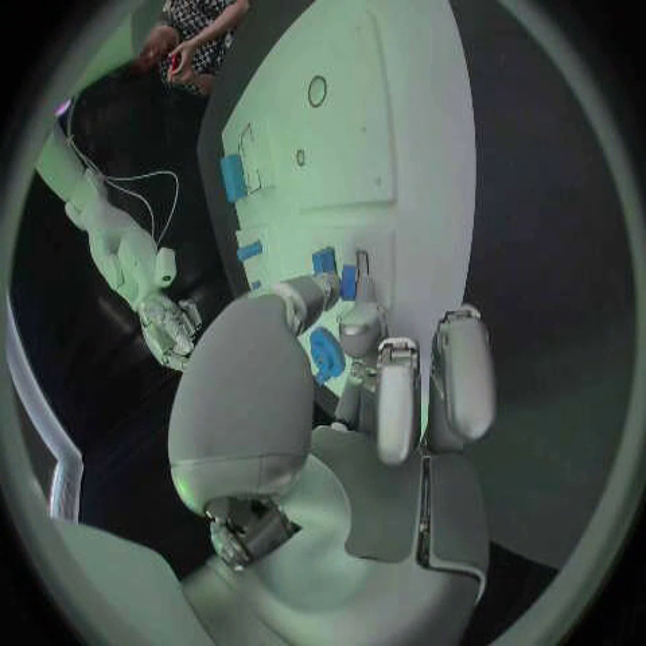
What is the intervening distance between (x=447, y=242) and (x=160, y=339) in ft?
1.326

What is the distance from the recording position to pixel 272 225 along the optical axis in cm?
22.9

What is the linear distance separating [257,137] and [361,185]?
14.7 cm

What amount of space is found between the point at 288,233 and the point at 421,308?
162 mm

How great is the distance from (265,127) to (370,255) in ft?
0.555

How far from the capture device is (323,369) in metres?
0.249

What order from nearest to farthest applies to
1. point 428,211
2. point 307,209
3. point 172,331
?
1. point 428,211
2. point 307,209
3. point 172,331

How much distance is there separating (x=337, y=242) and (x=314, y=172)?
54 millimetres

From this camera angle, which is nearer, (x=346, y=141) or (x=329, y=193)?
(x=346, y=141)

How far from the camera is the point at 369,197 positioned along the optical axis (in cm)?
11.3

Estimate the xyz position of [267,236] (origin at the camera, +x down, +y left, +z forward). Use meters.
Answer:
(-0.103, 0.084, 0.250)

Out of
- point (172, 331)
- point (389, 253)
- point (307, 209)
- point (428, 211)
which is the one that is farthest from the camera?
point (172, 331)

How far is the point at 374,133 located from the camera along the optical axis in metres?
0.090

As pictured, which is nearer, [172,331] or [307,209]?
[307,209]

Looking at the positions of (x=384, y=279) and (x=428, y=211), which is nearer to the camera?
(x=428, y=211)

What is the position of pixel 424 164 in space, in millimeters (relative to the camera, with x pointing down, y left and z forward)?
(-75, -59, 83)

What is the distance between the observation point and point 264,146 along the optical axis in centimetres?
16.5

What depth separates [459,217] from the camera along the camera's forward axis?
0.267 ft

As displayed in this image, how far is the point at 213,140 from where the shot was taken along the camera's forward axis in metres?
0.317

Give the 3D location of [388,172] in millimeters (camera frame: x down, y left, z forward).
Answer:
(-76, -40, 97)

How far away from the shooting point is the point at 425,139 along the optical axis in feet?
0.246

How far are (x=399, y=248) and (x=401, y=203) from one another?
0.025m

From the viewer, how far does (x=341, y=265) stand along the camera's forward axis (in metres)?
0.159
